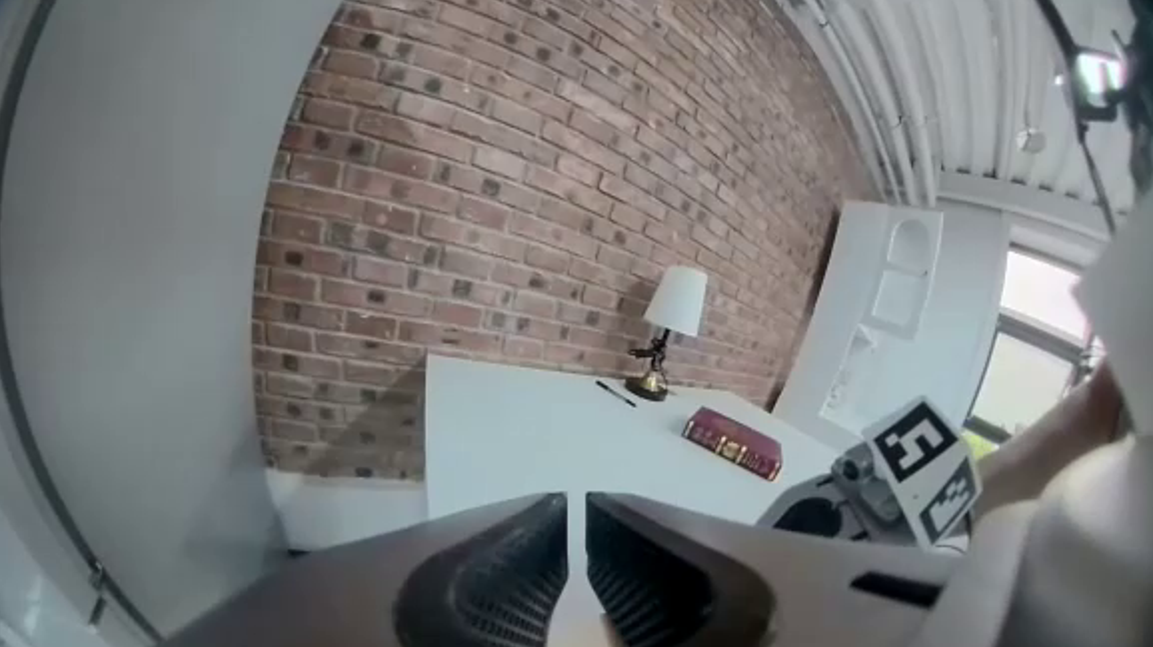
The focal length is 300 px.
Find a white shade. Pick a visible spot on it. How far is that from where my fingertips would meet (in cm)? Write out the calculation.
Where the fingertips would meet: at (589, 475), depth ≈ 11.0 cm
White shade: at (676, 306), depth ≈ 76.4 cm
Forward = object depth − fingertip depth = 76.4 − 11.0 = 65.4 cm
Right of the fingertips ≈ 27.6 cm
Down from the fingertips ≈ -13.6 cm
Distance = √(forward² + right² + down²) = √(65.4² + 27.6² + (-13.6)²) = 72.3 cm
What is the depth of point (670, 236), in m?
0.859
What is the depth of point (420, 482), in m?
0.757
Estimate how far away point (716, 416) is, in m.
0.691
